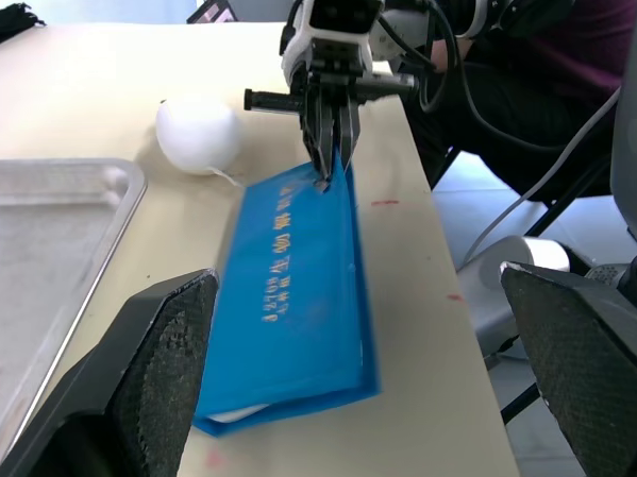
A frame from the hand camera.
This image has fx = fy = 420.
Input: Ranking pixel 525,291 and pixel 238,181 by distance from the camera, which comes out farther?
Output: pixel 238,181
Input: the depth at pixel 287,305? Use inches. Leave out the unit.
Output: 8.0
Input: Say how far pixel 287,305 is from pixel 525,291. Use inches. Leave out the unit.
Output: 5.0
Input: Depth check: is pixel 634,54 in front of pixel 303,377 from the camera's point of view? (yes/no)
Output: no
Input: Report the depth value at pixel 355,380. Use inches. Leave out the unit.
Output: 6.2
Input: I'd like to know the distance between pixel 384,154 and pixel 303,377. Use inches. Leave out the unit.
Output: 9.5
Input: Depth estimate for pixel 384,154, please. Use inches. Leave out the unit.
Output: 14.2
